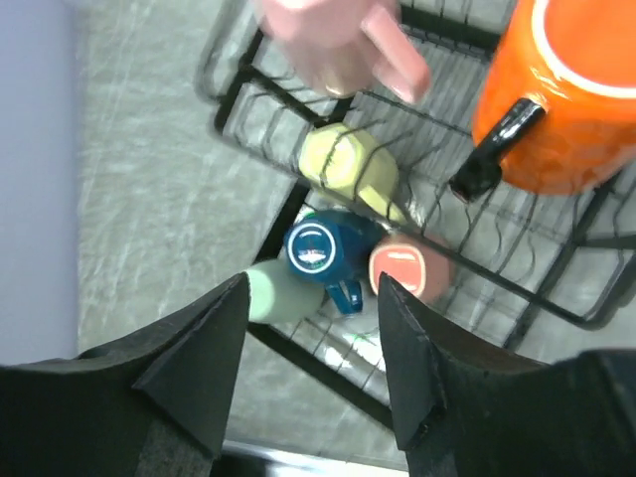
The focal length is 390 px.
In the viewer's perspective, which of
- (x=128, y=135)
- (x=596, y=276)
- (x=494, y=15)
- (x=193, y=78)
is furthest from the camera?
(x=128, y=135)

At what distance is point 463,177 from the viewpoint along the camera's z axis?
0.656 ft

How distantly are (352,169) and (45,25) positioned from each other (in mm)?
648

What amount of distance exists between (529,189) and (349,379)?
318mm

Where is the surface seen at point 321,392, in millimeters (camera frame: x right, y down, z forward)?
(-6, 199, 499)

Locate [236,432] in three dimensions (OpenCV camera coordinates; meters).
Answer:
(-0.125, 0.274, 0.542)

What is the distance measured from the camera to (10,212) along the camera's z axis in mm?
588

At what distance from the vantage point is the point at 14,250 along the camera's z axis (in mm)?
591

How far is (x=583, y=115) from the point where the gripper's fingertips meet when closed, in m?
0.128

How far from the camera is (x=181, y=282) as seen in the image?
586 mm

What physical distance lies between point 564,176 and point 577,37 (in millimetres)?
69

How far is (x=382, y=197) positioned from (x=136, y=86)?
48.9 cm

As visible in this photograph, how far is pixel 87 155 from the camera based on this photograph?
0.670 meters

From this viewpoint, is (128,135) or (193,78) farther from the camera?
(128,135)

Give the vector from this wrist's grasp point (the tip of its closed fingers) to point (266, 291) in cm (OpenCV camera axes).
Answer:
(-5.3, 3.6, 23.5)

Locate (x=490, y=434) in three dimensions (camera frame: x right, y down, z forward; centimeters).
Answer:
(2.3, 2.7, 5.3)

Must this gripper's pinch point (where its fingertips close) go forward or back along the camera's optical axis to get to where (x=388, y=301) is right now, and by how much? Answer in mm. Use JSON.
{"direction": "back", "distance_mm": 26}

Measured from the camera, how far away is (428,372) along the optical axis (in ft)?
0.241

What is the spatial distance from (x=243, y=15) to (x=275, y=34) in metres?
0.419

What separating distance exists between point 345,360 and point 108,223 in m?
0.456

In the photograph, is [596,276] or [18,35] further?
[18,35]

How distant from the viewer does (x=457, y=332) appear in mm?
91

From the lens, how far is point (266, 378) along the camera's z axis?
1.732 feet

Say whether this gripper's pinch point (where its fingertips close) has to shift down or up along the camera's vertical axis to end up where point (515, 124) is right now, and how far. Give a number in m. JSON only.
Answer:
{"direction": "up", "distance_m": 0.067}

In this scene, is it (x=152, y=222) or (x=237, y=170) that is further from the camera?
(x=152, y=222)

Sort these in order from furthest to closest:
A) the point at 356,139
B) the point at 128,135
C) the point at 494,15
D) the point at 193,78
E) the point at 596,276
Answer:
the point at 128,135, the point at 193,78, the point at 494,15, the point at 596,276, the point at 356,139

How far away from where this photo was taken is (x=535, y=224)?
0.418 metres
